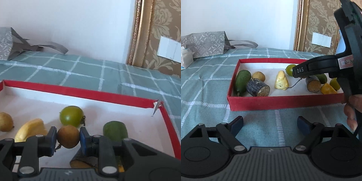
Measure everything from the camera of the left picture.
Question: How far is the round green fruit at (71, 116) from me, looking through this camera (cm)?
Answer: About 19.9 centimetres from the camera.

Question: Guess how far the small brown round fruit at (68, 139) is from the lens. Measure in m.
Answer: I'd say 0.116 metres.

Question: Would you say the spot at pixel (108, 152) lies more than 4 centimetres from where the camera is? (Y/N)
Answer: Y

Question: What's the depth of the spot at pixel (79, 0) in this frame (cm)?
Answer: About 57.5 centimetres from the camera.

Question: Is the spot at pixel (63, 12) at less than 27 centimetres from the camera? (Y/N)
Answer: N

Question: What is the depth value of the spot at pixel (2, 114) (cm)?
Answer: That's 17.3 centimetres.

